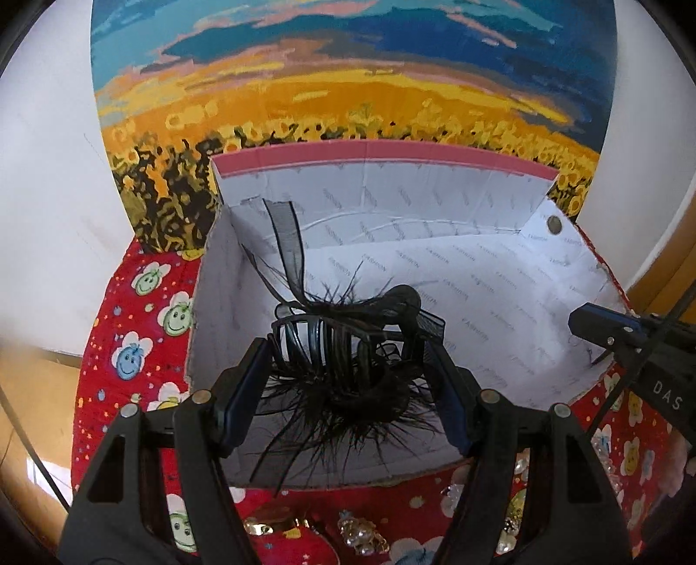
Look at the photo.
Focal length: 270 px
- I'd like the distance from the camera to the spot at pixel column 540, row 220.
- 8.0 in
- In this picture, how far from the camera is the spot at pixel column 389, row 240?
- 8.5 in
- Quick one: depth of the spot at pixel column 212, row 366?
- 4.5 in
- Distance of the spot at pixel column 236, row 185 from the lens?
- 6.0 in
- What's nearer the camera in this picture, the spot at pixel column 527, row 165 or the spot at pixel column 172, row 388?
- The spot at pixel column 172, row 388
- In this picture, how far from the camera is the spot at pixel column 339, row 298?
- 7.1 in
